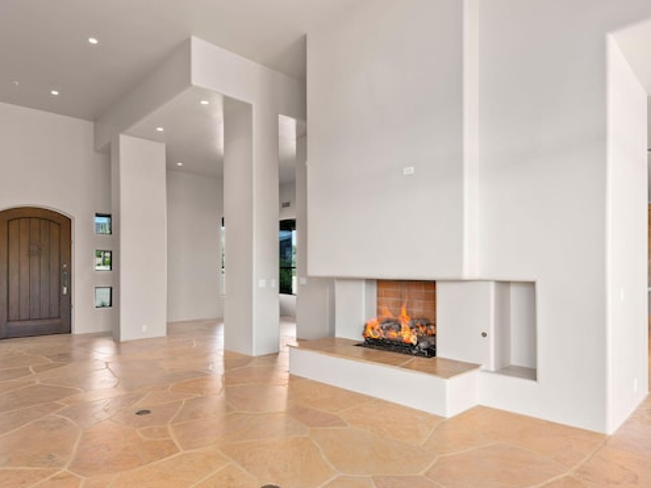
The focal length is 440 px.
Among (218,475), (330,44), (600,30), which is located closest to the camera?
(218,475)

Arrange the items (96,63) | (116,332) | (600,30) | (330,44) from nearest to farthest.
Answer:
1. (600,30)
2. (330,44)
3. (96,63)
4. (116,332)

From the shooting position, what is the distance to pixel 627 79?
4343mm

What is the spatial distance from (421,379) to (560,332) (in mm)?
1316

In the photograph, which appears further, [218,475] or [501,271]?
[501,271]

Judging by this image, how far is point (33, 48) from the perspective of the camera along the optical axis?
644 centimetres

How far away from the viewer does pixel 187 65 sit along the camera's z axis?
6.32m

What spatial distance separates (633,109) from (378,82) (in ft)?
8.36

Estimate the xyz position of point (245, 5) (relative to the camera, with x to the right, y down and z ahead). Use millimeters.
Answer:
(-989, -2911, 5518)

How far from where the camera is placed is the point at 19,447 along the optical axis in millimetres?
3367

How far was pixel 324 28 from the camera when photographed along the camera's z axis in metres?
5.89

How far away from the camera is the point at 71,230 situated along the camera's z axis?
30.3 feet

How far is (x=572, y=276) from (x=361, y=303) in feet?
8.82

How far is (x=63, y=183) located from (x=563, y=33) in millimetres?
9091

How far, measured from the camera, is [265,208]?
6989mm

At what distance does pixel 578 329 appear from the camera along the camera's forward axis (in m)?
3.94

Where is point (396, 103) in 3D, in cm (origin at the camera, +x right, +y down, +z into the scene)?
(77, -154, 497)

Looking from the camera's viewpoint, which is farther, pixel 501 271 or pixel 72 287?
pixel 72 287

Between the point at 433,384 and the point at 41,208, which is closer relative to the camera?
the point at 433,384

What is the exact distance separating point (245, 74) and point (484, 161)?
4.04m

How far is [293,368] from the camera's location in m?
5.62

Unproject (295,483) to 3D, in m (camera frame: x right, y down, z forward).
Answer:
(-0.20, 1.56, 2.84)

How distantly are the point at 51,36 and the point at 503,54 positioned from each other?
5.86 m
